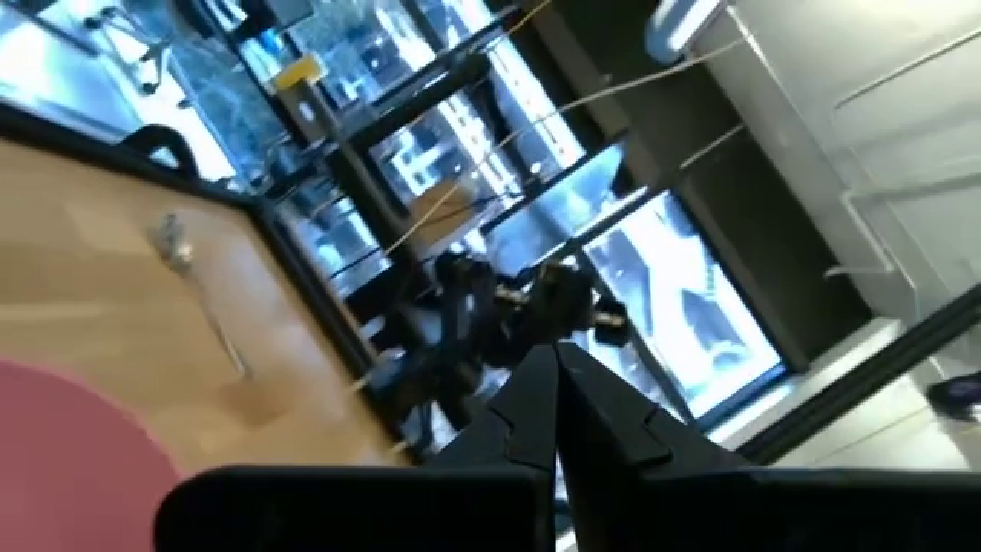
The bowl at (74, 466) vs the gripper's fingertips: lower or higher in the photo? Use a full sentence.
The bowl at (74, 466) is lower in the photo.
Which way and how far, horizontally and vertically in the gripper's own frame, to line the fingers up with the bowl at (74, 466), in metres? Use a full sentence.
Move the gripper 0.199 metres to the left and 0.098 metres down.
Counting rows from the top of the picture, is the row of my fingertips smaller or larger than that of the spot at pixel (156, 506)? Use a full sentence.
The row number is smaller for the fingertips.
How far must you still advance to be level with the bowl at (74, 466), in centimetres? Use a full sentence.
The forward offset of the bowl at (74, 466) from the gripper's fingertips along the gripper's axis is 8.1 centimetres.
